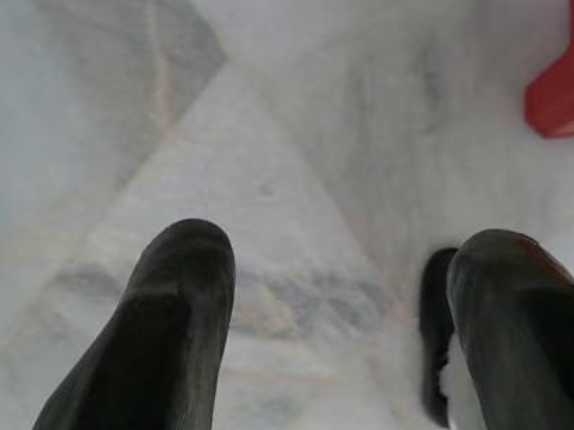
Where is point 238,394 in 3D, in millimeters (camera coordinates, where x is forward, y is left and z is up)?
(645, 56, -205)

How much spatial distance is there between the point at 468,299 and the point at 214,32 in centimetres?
62.4

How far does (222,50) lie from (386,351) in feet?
1.283

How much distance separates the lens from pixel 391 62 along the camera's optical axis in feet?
2.113

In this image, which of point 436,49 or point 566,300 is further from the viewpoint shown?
point 436,49

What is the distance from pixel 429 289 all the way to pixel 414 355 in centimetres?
7.6

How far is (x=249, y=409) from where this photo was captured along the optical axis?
643 millimetres

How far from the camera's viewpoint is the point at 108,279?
2.191ft

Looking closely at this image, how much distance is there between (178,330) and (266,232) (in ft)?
1.907

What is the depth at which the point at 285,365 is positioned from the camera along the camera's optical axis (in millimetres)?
641

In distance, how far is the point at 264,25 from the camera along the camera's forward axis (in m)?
0.660

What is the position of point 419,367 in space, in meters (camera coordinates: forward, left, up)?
(0.630, -0.149, -0.172)

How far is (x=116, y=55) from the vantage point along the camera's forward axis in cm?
67.6

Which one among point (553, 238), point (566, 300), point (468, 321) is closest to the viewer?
point (566, 300)

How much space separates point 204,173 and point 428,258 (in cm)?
27.2

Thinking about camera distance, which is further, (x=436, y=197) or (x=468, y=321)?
(x=436, y=197)

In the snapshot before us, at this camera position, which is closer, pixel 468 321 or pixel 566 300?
pixel 566 300

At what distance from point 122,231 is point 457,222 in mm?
385

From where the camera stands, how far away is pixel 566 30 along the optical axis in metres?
0.628

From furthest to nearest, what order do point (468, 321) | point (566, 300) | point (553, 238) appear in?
point (553, 238)
point (468, 321)
point (566, 300)

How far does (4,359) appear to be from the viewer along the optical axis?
2.234 feet

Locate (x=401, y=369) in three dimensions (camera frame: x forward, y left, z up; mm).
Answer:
(631, -128, -174)

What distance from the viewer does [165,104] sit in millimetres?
668
